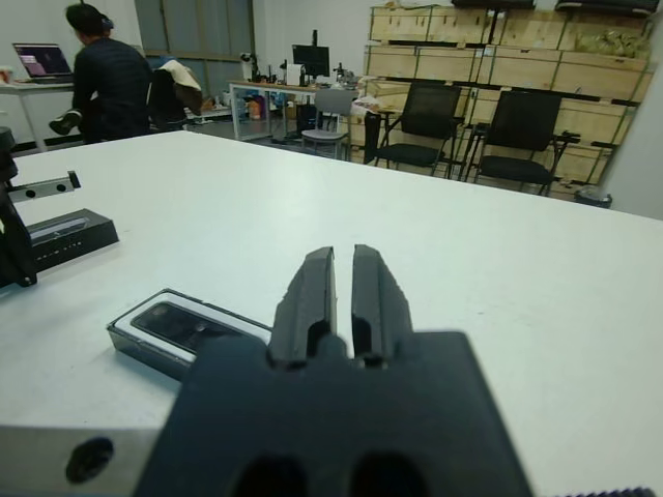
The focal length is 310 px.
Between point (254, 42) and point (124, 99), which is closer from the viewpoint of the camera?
point (124, 99)

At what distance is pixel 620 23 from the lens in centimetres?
220.6

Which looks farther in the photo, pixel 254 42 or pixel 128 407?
pixel 254 42

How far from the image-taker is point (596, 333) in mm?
259

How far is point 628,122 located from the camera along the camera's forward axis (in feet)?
7.78

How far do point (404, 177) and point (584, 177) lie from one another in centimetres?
293.6

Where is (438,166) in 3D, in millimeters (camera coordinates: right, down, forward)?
(930, -958, 2956)

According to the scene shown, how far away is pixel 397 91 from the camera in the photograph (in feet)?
10.87

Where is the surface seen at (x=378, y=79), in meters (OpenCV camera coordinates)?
(0.403, -2.050, 3.373)

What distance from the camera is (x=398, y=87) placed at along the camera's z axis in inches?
129.44

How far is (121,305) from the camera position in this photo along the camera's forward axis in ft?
0.82

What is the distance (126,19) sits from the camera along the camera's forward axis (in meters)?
3.37

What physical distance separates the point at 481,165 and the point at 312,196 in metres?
2.39

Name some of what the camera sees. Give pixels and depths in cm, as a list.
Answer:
- person [109,78]: 189.9 cm
- box [141,328]: 19.9 cm

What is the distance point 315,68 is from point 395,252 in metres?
4.81

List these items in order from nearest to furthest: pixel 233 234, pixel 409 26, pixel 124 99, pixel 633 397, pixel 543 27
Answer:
pixel 633 397
pixel 233 234
pixel 124 99
pixel 543 27
pixel 409 26

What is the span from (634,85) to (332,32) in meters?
3.40

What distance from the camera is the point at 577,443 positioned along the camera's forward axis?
0.579ft
